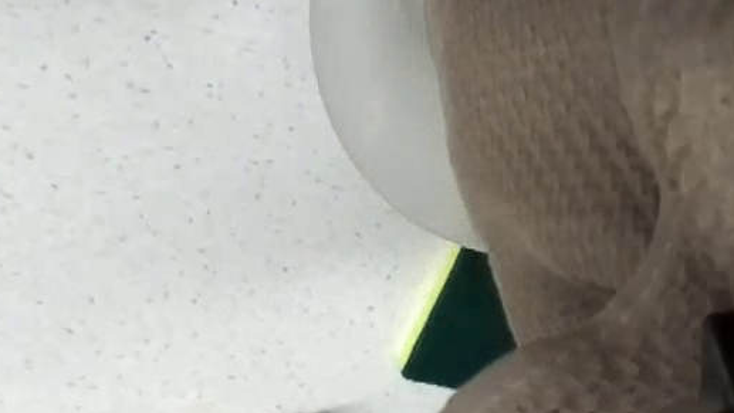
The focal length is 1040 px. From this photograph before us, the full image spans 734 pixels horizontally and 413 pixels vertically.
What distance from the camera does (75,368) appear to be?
55.1cm

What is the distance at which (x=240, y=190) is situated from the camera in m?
0.51

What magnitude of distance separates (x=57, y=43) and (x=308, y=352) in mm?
195

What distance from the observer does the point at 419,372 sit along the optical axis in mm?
566

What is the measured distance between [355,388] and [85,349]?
5.34 inches

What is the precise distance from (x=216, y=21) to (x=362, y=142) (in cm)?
10.9

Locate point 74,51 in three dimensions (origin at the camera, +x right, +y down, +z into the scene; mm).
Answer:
(-117, -63, 470)

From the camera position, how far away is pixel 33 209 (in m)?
0.51

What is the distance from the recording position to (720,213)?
0.14 meters

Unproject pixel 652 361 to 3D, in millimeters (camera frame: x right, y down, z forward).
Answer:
(42, 23, 149)

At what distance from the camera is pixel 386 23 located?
0.39 meters

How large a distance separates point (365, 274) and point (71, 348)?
14.5cm

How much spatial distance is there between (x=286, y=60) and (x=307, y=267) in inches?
4.32

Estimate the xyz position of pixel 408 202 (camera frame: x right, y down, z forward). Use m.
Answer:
(0.016, -0.002, 0.402)

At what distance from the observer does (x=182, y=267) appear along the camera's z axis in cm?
52.9

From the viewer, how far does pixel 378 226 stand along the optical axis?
0.53 meters

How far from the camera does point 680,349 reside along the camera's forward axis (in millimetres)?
148
